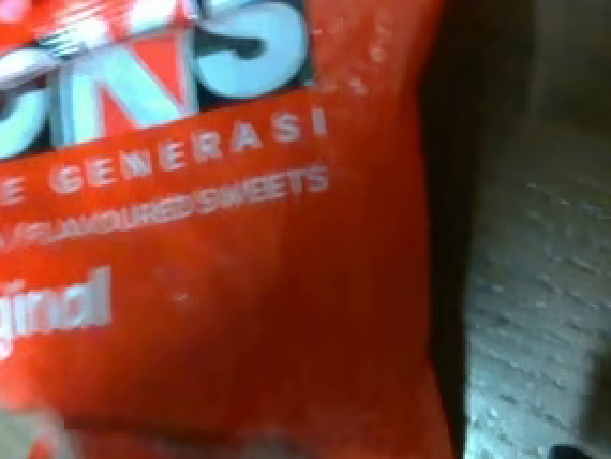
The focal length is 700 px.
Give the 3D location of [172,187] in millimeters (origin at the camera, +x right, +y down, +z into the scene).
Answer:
(-18, -6, 95)

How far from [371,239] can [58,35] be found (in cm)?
5.3

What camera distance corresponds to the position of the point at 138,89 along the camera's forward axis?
95 millimetres

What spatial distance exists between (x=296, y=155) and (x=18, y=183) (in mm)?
40

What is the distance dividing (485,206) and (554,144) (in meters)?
0.01

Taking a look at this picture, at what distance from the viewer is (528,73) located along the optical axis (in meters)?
0.10

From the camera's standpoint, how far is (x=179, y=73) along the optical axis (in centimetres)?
9.4

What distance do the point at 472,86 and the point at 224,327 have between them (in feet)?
0.16

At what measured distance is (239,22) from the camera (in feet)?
0.30

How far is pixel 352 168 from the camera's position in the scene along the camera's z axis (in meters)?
0.10

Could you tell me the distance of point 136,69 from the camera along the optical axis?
96mm

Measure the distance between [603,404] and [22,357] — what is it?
8.6cm

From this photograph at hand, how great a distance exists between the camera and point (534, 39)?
9.7cm

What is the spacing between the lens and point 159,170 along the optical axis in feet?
0.31

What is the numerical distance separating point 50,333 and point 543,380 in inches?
2.90

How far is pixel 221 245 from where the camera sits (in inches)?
3.74

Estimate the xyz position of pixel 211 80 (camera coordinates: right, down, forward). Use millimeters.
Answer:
(-13, -20, 93)

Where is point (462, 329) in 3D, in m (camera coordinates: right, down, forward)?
(0.024, 0.016, 0.109)
